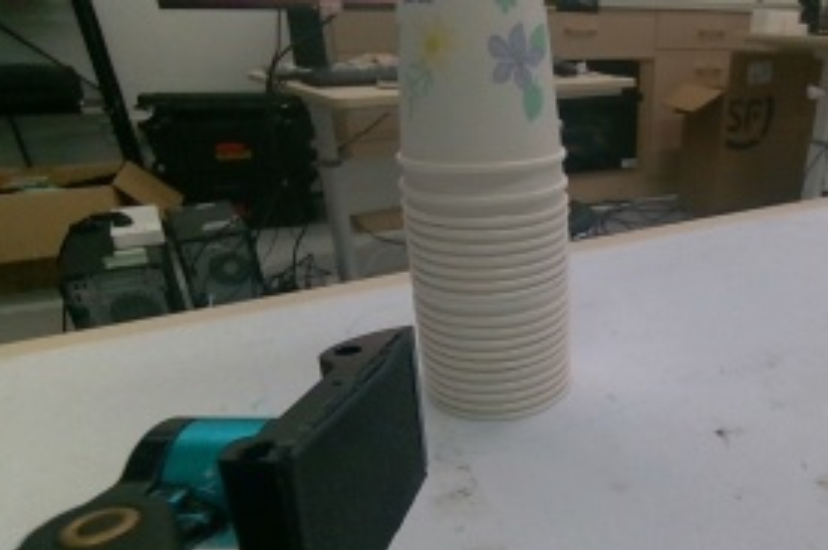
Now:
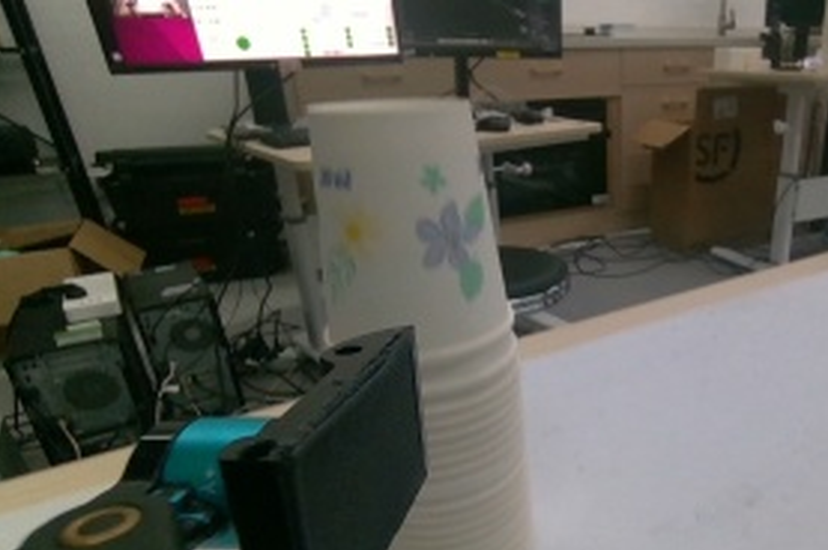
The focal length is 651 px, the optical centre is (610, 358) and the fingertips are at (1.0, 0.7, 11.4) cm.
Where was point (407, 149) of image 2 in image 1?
out of view
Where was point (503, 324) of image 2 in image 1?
[555, 154]
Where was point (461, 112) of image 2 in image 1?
out of view
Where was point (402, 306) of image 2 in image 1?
[471, 122]
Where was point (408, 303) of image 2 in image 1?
[476, 119]
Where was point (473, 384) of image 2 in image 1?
[527, 200]
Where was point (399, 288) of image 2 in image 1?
[470, 102]
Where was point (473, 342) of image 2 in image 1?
[529, 161]
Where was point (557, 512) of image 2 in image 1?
[591, 362]
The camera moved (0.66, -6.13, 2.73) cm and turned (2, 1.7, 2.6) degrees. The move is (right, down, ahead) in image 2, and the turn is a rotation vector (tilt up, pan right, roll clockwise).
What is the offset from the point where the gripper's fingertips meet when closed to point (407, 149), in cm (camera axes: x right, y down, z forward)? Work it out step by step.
In image 1: out of view, so can't triangulate
Depth by eye ≈ 19.9 cm
Right of the camera = (x - centre x) * depth / focal length = (407 - 610) * 19.9 / 651 = -6.2 cm
Down from the camera = (y - centre y) * depth / focal length = (149 - 358) * 19.9 / 651 = -6.4 cm
From the fingertips = (right, down, depth) - fingertips = (-6.2, -6.4, 19.9) - (1.0, 0.7, 11.4) = (-7.2, -7.1, 8.5) cm
Would closing now pinch that exact spot? no
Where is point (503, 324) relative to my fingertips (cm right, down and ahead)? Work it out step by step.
In image 1: (555, 154)
Lens distortion: small
Corrected for the turn = (555, 154) rotated by (-2, -1.7, -2.6) degrees = (528, 181)
Parallax in y = 181 - 324 = -143 px
Pixels from centre = 181 - 358 = -177 px
Depth = (focal length * move down - pixels from centre * move ahead) / parallax = (651 * (-6.13) - (-177) * 2.73) / (-143) = (-3990.63 - (-483.21)) / (-143) = -3507.42 / (-143) = 24.5 cm
Right of the camera = (x - centre x) * depth / focal length = (503 - 610) * 24.5 / 651 = -4.0 cm
Down from the camera = (y - centre y) * depth / focal length = (324 - 358) * 24.5 / 651 = -1.3 cm
From the fingertips = (right, down, depth) - fingertips = (-4.0, -1.3, 24.5) - (1.0, 0.7, 11.4) = (-5.0, -2.0, 13.1) cm
Would closing now pinch that exact spot? no
